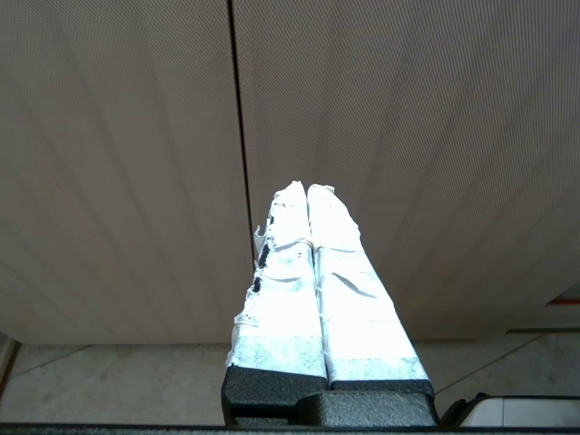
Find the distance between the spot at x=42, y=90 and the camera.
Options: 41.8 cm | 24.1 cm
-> 24.1 cm
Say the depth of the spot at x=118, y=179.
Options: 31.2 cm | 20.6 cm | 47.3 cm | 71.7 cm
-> 31.2 cm
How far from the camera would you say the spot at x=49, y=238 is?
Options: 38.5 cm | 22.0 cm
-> 38.5 cm
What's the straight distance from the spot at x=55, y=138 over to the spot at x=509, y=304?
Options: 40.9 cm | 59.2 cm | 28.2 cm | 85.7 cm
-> 59.2 cm
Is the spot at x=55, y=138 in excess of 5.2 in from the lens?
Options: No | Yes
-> Yes
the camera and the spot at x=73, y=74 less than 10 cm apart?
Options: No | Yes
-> No
